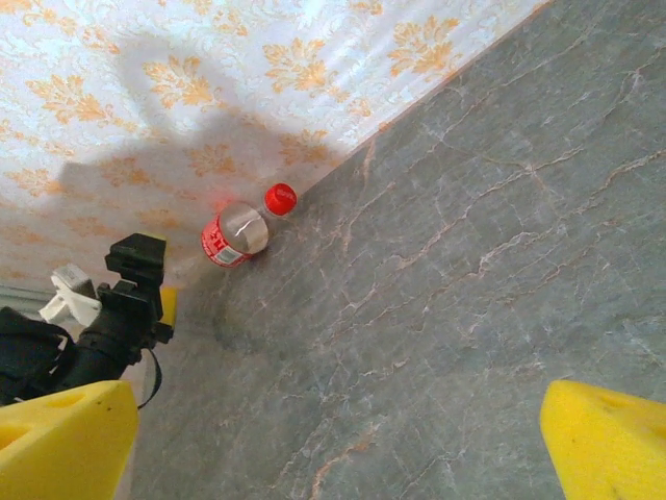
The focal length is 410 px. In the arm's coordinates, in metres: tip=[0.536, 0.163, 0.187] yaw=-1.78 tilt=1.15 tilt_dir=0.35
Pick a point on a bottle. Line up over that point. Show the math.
Bottle: pixel (236, 234)
Going straight down, the gripper lands at: (605, 417)
Offset right in the picture ≈ -0.300 m
Offset up in the picture ≈ 0.193 m
Picture right, in the arm's axes = (cos(yaw), sin(yaw)) = (cos(-1.78), sin(-1.78)) = (-0.208, -0.978)
Picture up, in the arm's axes = (-sin(yaw), cos(yaw)) = (0.978, -0.208)
Move = offset right · picture right + offset up · picture up = -0.300 · (-0.208, -0.978) + 0.193 · (0.978, -0.208) = (0.251, 0.253) m
Goal = tip + move = (0.536, 0.163) + (0.251, 0.253) = (0.787, 0.416) m
Length of the move = √(0.251² + 0.253²) = 0.356 m
Lined up before moving (within 0.02 m)? 0.356 ≥ 0.02, so no
